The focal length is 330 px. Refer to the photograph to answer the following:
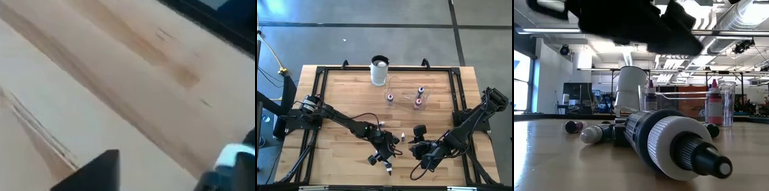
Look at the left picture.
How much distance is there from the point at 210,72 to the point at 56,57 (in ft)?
0.37

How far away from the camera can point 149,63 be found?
24.1 centimetres

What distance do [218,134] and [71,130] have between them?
9.3 cm

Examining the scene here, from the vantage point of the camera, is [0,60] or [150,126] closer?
[150,126]

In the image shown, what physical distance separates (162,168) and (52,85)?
3.83 inches

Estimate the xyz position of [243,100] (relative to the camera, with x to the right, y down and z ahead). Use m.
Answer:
(0.077, 0.003, 0.216)

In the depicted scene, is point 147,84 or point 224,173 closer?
point 224,173

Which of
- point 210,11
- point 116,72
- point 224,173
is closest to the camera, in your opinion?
point 224,173

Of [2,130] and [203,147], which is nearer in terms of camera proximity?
[203,147]

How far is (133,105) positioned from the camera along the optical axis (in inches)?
8.73

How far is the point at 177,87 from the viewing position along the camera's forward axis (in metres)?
0.23

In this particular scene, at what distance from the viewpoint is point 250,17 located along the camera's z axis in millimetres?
262

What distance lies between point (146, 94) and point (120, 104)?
1.8 centimetres

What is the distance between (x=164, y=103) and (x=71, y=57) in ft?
0.26

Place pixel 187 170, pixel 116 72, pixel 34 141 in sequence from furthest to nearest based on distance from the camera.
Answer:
1. pixel 116 72
2. pixel 34 141
3. pixel 187 170

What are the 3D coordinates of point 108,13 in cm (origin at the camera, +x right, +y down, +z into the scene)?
(-1.5, -6.6, 27.4)

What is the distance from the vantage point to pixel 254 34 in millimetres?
247

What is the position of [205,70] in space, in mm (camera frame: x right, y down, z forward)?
(55, -18, 233)

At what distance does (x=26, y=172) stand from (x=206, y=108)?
0.12m

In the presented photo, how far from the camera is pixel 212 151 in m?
0.20

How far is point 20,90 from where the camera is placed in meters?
0.24

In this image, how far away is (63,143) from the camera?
211 millimetres

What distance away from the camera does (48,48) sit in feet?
0.84
